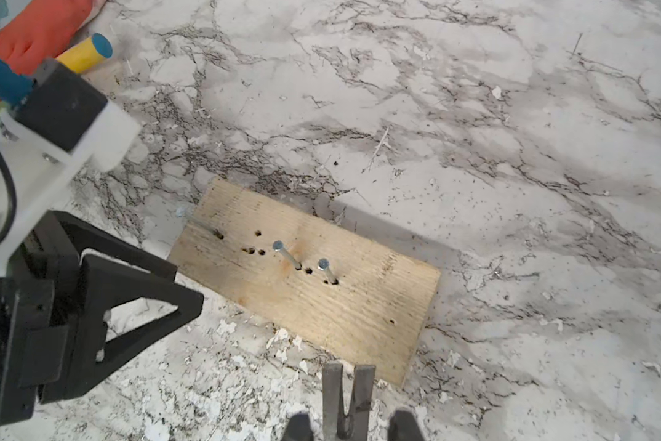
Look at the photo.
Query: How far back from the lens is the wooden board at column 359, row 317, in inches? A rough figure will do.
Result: 11 inches
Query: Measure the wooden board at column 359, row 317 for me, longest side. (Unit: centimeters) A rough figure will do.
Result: 20 centimeters
